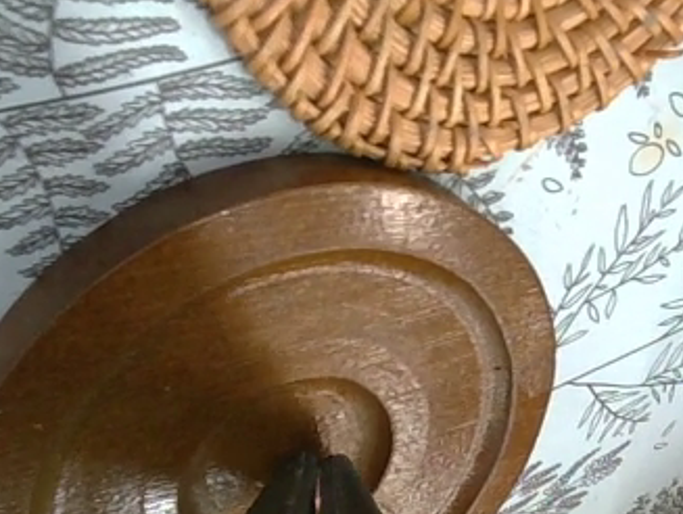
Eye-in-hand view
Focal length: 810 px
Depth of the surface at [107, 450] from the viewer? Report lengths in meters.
~0.117 meters
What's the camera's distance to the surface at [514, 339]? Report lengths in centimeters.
~14.6 centimeters
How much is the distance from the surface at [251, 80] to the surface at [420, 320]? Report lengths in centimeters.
~4.8 centimeters
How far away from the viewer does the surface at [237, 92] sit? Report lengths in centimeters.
~11.3 centimeters
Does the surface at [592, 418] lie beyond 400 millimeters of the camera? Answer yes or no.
No
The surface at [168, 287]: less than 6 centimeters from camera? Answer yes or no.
No
